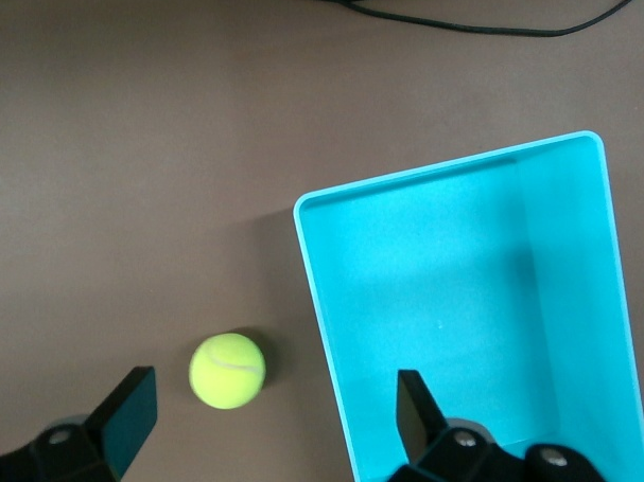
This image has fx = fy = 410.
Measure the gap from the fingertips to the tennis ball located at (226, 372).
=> 21.9 centimeters
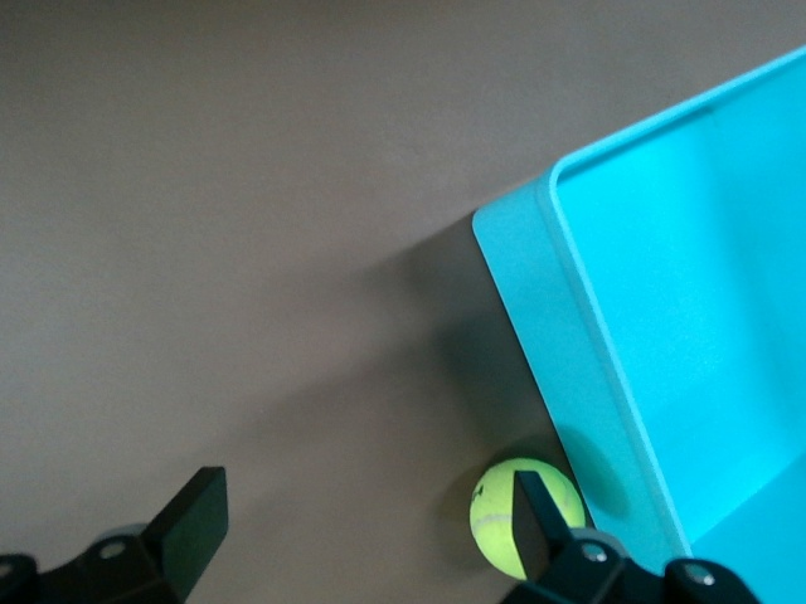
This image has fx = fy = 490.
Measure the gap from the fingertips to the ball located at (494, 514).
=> 13.8 centimeters
